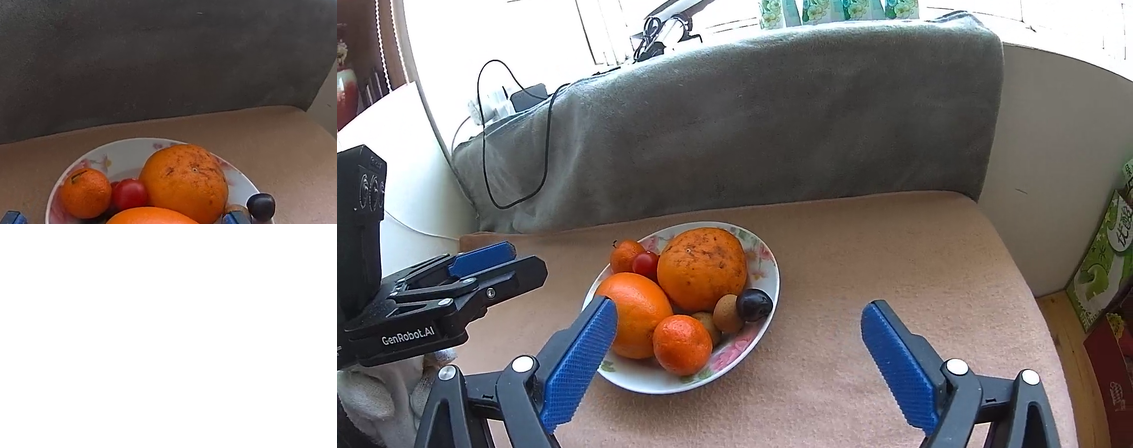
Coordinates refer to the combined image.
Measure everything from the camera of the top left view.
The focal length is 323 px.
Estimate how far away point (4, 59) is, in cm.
22.4
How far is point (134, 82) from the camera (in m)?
0.300
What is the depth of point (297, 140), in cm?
37.3
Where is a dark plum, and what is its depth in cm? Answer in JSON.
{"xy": [261, 206], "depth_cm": 23.0}
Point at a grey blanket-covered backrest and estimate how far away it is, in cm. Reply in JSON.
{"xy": [37, 34], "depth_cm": 22.4}
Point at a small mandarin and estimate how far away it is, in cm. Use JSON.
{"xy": [85, 194], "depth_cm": 21.6}
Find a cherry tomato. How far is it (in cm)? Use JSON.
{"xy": [130, 194], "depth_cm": 22.4}
